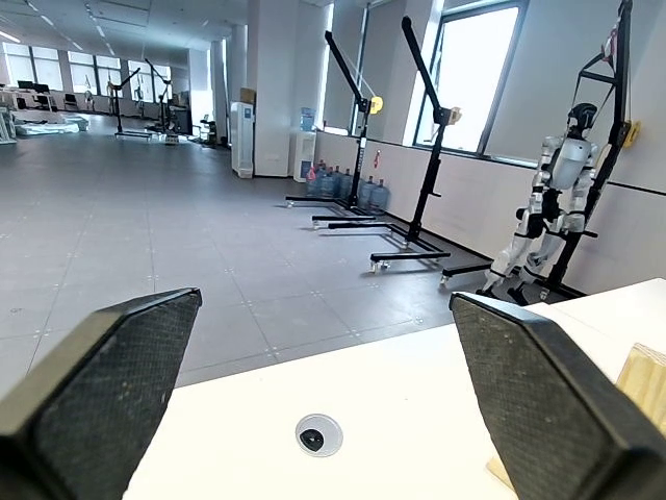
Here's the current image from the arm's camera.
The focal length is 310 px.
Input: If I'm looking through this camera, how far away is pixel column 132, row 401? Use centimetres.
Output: 7.0 centimetres
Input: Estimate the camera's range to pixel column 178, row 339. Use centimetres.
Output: 8.8 centimetres
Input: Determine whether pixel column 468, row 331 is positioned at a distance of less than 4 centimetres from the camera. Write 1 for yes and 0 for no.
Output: 0
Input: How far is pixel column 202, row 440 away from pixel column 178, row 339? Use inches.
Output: 13.5 inches
